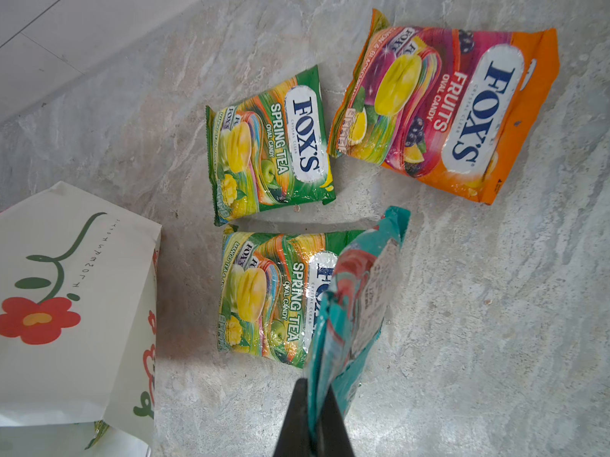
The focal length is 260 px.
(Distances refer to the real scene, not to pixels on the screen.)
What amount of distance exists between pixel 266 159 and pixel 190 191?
0.456ft

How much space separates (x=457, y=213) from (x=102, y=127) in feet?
1.752

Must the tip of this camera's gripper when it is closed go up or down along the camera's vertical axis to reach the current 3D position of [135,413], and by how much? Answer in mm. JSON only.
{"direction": "down", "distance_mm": 51}

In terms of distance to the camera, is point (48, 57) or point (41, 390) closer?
point (41, 390)

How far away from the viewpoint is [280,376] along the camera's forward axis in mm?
269

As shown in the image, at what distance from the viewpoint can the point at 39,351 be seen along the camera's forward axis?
0.151 metres

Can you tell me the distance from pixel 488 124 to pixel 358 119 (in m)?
0.107

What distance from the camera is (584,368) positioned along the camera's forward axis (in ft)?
0.600

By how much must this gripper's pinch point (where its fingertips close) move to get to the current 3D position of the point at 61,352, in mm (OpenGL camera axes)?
(-150, -14, -65)

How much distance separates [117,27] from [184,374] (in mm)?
513

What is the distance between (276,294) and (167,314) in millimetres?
180

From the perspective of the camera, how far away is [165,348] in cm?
33.0

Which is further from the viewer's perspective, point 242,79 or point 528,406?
point 242,79

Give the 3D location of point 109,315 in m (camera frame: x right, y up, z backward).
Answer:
(-0.146, -0.061, -0.192)

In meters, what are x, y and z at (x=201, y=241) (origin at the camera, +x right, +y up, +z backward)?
(-0.132, -0.017, -0.334)

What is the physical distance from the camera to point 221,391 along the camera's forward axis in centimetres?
29.1

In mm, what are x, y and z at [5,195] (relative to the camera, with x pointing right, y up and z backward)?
(-588, 61, -526)

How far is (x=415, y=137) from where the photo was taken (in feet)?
0.739

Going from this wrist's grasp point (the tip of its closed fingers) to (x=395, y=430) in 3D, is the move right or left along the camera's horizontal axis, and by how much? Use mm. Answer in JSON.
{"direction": "right", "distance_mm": 82}

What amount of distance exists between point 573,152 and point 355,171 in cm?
17.8

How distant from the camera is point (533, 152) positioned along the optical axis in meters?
0.217

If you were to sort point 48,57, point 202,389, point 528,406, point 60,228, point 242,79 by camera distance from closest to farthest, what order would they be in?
point 528,406
point 60,228
point 202,389
point 242,79
point 48,57

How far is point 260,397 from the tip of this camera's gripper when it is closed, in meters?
0.223

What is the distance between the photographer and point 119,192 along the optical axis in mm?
404

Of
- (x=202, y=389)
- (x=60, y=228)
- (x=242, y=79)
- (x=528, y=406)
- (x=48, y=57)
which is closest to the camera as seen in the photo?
(x=528, y=406)

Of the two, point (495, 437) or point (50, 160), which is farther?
point (50, 160)

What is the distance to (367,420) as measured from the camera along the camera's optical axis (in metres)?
0.231
